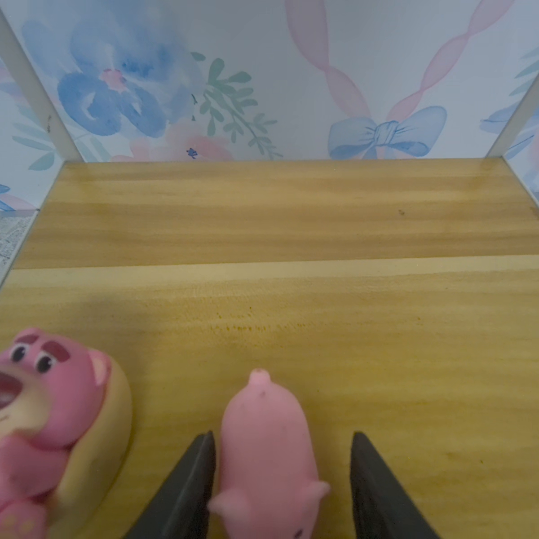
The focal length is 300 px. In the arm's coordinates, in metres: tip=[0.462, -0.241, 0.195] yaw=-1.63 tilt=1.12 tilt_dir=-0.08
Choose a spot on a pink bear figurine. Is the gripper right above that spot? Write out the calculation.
Pink bear figurine: at (265, 504)
Where the gripper would land: (281, 444)
Error right in the picture ≈ -0.005 m
Error up in the picture ≈ -0.015 m
Picture right, in the arm's axes = (cos(yaw), sin(yaw)) = (cos(-1.63), sin(-1.63)) = (-0.059, -0.998)
Picture up, in the arm's axes = (-sin(yaw), cos(yaw)) = (0.998, -0.059)
Move = error right × picture right + error up × picture up = -0.005 × (-0.059, -0.998) + (-0.015) × (0.998, -0.059) = (-0.015, 0.006) m
Target = tip + move = (0.462, -0.241) + (-0.015, 0.006) = (0.447, -0.235) m
Distance to move = √((-0.015)² + 0.006²) = 0.016 m
Lined up (within 0.02 m)? 0.016 < 0.02, so yes
